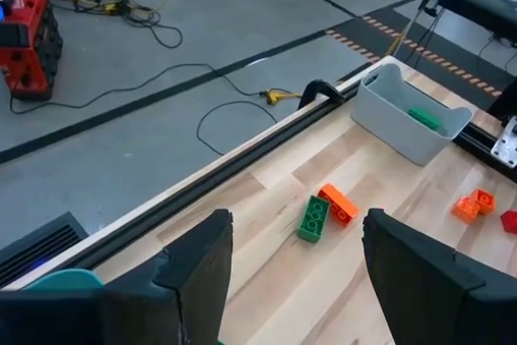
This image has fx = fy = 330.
Ignoring sideways offset, the green block at pixel (x=310, y=231) is ahead of the fingertips along the approach axis by 0.302 m.
Ignoring sideways offset, the orange block at pixel (x=343, y=209) is ahead of the fingertips along the approach axis by 0.330 m.
For alignment with the green block at pixel (x=310, y=231), the direction of travel is right.
I need to move sideways to line up with the orange block at pixel (x=343, y=209), and the move is 0.097 m right.
